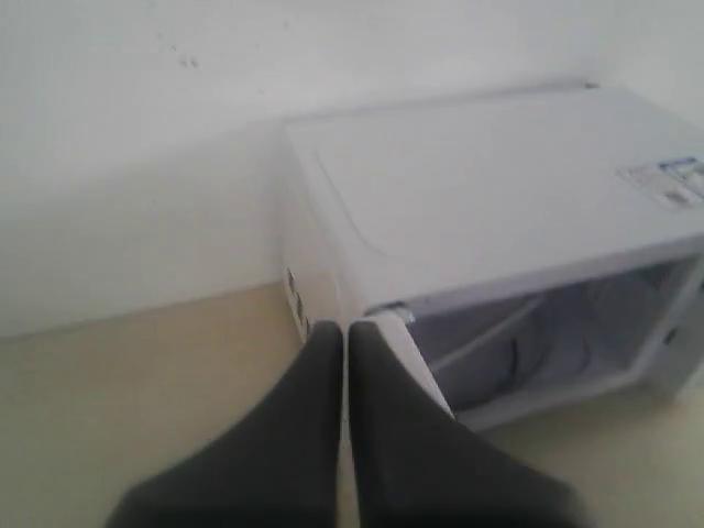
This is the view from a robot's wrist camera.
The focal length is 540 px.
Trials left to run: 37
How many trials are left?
There are 37 trials left to run.
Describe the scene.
A white boxy unit with an open front sits on a tan surface against a white wall. A label is stuck on its top near the right side, and dark gripper fingers reach in from the bottom of the blurry view.
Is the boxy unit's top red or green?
White
At what distance from the camera does the spot at column 587, row 359 appear? Use a full sentence.
The depth of the spot at column 587, row 359 is 57.0 cm.
Using depth, how far is the spot at column 61, row 501 from the white wall located at column 133, row 165? Use a full sentence.
The segment joining the spot at column 61, row 501 and the white wall located at column 133, row 165 has a length of 32.4 cm.
I wonder if the spot at column 61, row 501 is further away from the camera than the spot at column 105, row 272. Write 1 for yes and 0 for no.
0
How far into the scene is the white wall located at column 133, row 165, counting from the camera? Use a full sentence.
The camera sees the white wall located at column 133, row 165 at a depth of 53.8 cm.
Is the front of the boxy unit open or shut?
Open at the front
